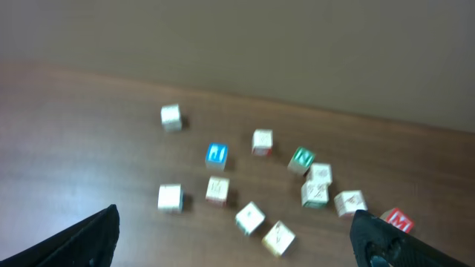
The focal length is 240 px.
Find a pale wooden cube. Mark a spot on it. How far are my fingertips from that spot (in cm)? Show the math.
Where the fingertips would meet: at (234, 221), depth ≈ 9.5 cm
Pale wooden cube: at (279, 237), depth ≈ 32.0 cm
Ahead = object depth − fingertip depth = 32.0 − 9.5 = 22.5 cm
Right of the fingertips ≈ 5.9 cm
Down from the fingertips ≈ 10.5 cm
Straight-line distance = √(ahead² + right² + down²) = √(22.5² + 5.9² + 10.5²) = 25.5 cm
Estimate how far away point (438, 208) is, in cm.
38.2
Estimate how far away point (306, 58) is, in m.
0.40
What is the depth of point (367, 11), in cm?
31.6
